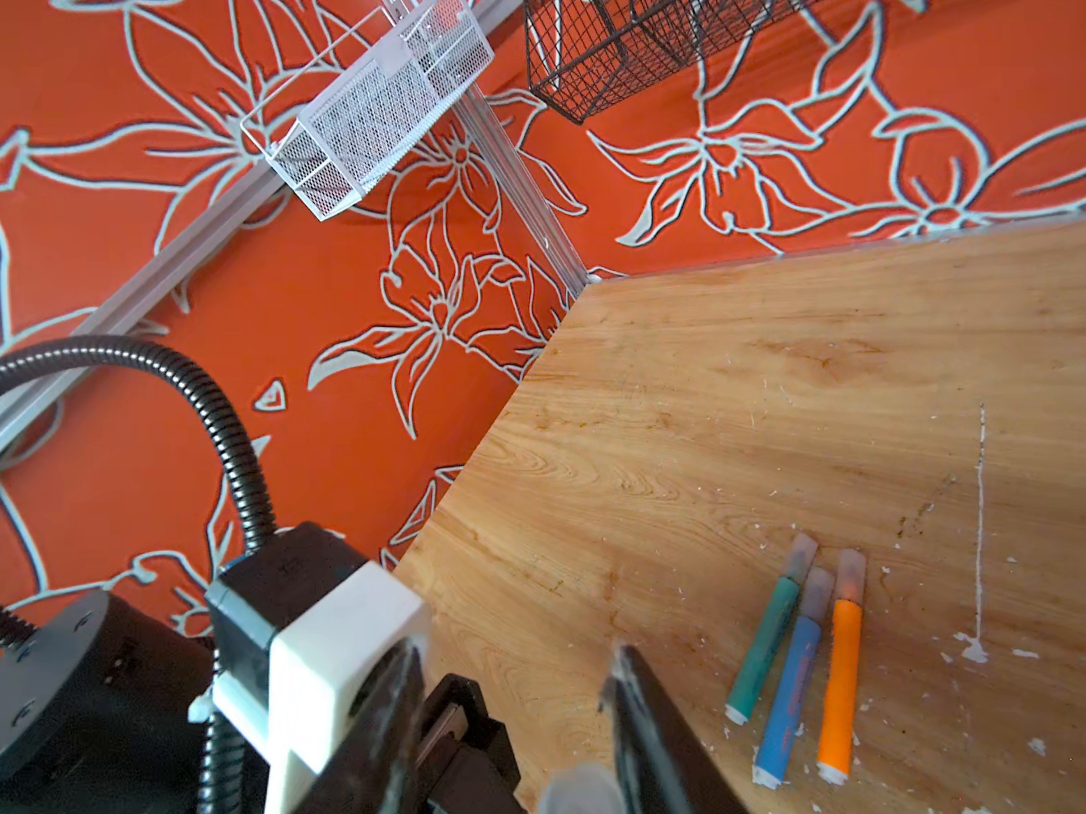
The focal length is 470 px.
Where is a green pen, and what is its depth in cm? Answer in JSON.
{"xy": [744, 695], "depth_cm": 31.2}
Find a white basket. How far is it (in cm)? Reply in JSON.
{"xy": [372, 114], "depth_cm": 47.8}
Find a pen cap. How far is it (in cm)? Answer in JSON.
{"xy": [851, 576], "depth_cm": 31.9}
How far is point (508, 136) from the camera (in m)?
0.73
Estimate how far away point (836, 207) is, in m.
0.53
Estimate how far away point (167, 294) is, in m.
0.51
